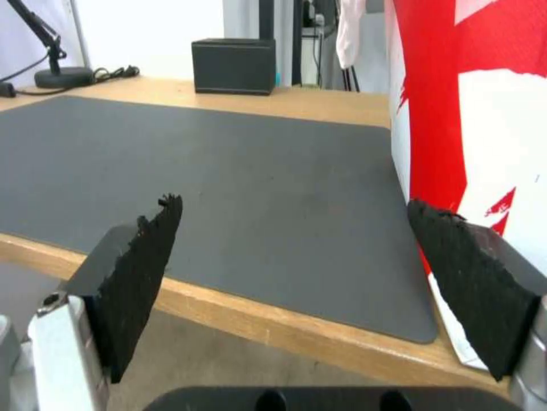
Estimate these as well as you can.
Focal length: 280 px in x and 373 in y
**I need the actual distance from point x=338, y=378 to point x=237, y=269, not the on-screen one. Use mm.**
966 millimetres.

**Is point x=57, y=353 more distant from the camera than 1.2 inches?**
Yes.

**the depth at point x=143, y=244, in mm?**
100 millimetres.

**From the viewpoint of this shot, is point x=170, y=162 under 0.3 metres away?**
No.

